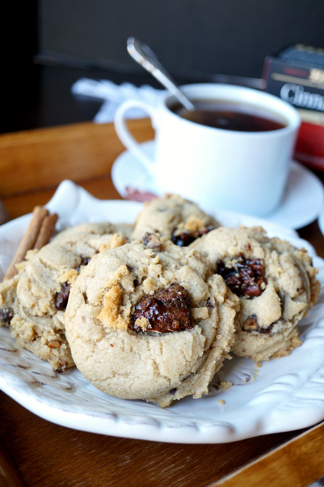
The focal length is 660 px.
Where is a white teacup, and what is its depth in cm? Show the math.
Position in the image: (218, 152)
Edges: (116, 130), (288, 166)
Size in the image = √((288 − 116)² + (166 − 130)²) = 176 px
Real size ≈ 10.7 cm
Distance = focal length × real size ÷ size in the image = 660 × 10.7 ÷ 176 = 40.1 cm
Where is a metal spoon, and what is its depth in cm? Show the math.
Position in the image: (155, 69)
Edges: (128, 39), (193, 109)
Size in the image = √((193 − 128)² + (109 − 39)²) = 96 px
Real size ≈ 6.1 cm
Distance = focal length × real size ÷ size in the image = 660 × 6.1 ÷ 96 = 41.9 cm
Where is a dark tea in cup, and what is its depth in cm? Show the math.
Position in the image: (230, 115)
Edges: (169, 107), (286, 123)
Size in the image = √((286 − 169)² + (123 − 107)²) = 118 px
Real size ≈ 7.6 cm
Distance = focal length × real size ÷ size in the image = 660 × 7.6 ÷ 118 = 42.5 cm
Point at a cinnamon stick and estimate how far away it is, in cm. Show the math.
Position in the image: (28, 239)
Edges: (4, 280), (43, 208)
Size in the image = √((43 − 4)² + (280 − 208)²) = 82 px
Real size ≈ 4.1 cm
Distance = focal length × real size ÷ size in the image = 660 × 4.1 ÷ 82 = 33.0 cm
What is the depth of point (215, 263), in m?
0.302
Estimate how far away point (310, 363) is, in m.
0.295
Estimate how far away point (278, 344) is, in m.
0.303
